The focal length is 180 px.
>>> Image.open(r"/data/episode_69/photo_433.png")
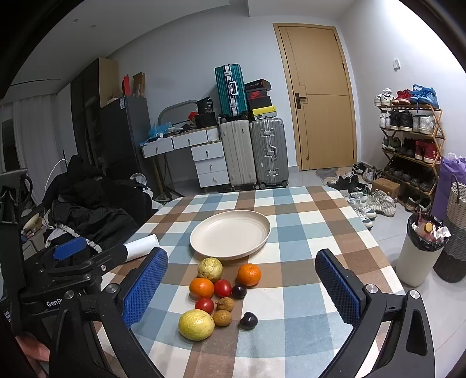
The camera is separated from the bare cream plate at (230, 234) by 0.451 meters.
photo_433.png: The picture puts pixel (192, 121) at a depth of 1.957 meters.
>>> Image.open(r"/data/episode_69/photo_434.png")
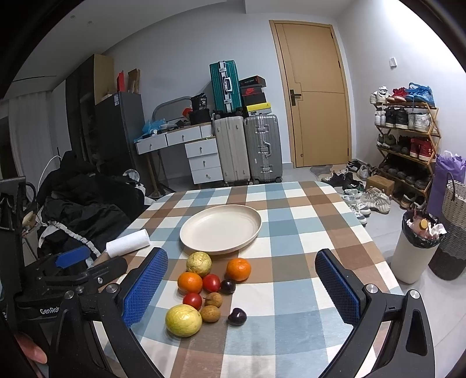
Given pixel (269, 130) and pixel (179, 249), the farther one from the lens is pixel (269, 130).
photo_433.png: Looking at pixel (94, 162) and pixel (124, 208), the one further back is pixel (94, 162).
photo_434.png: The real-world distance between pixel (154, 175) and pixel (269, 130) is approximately 1.589 meters.
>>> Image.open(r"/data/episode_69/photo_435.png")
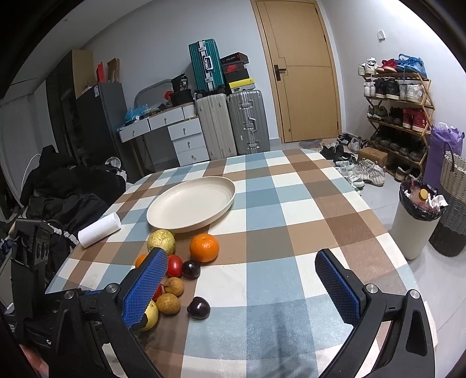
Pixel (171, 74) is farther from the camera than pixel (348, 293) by 1.622 meters.
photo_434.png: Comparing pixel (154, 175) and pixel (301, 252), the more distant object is pixel (154, 175).
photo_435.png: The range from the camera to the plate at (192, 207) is 0.375 meters.
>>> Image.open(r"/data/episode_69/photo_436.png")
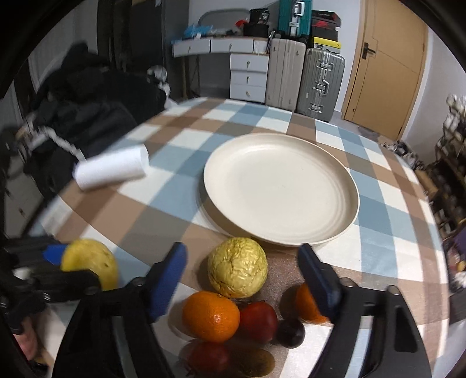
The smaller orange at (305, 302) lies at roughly 0.112 meters from the camera.
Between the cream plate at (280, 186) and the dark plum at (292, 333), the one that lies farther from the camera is the cream plate.
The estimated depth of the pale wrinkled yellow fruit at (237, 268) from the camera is 0.117 meters.
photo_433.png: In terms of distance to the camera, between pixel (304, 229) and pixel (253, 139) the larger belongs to pixel (253, 139).
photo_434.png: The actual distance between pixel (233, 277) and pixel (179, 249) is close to 0.174 meters.
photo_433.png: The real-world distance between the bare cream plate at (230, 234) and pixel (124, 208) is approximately 0.590 meters.
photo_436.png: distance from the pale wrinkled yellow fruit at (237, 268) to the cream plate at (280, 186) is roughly 0.140 meters
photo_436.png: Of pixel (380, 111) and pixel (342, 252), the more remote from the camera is pixel (380, 111).
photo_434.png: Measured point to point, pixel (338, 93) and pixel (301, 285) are 2.605 meters apart.
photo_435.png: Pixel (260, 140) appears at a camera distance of 1.737 meters.
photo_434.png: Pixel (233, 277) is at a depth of 0.277 meters.
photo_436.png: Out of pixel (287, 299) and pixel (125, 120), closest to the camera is pixel (287, 299).
